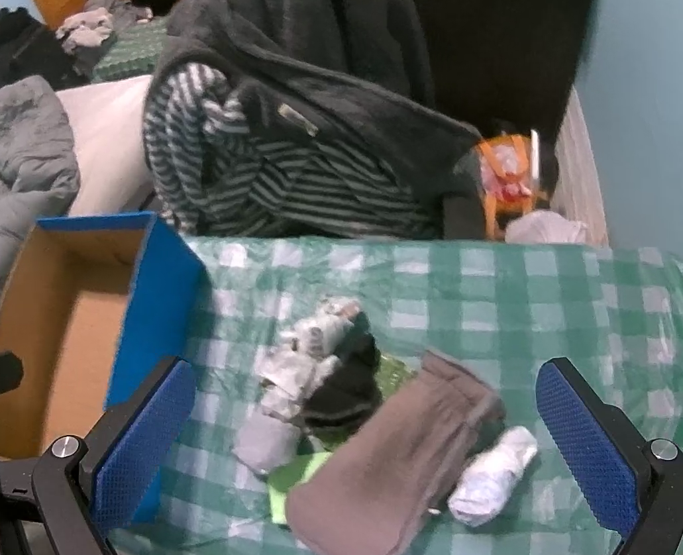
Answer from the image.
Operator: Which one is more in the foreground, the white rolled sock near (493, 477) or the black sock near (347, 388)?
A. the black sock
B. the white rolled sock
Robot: B
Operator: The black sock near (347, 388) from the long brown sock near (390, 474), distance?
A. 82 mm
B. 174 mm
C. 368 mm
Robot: A
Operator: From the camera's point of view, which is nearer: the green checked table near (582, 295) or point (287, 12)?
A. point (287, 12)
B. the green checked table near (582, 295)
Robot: B
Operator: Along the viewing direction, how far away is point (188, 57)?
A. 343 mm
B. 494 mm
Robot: B
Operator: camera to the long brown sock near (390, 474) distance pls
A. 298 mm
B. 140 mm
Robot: A
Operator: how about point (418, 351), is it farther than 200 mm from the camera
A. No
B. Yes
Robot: B
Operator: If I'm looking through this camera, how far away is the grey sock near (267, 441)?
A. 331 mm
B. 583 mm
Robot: A
